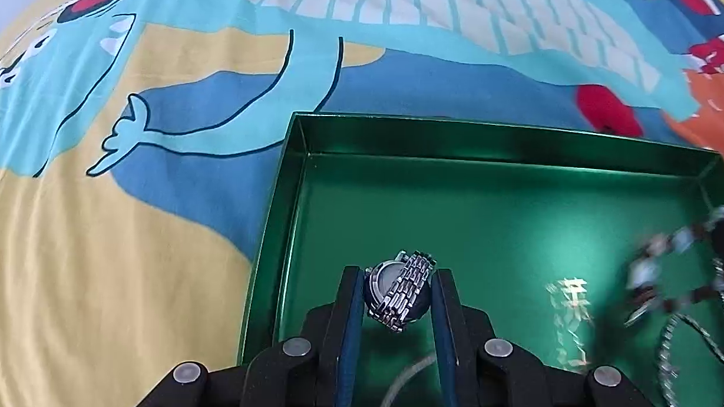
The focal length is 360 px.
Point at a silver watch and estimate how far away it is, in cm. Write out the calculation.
Position in the image: (396, 285)
Edges: (395, 331), (401, 251)
Apparent size = √((401 - 395)² + (331 - 251)²) = 80 px
True size ≈ 2.8 cm
Distance = focal length × true size / apparent size = 360 × 2.8 / 80 = 12.6 cm
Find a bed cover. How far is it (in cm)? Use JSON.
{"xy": [95, 176], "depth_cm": 18.6}
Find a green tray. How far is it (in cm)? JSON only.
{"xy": [521, 210], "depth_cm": 19.1}
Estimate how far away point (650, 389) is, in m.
0.131
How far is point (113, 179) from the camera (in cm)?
18.5
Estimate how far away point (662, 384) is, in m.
0.129
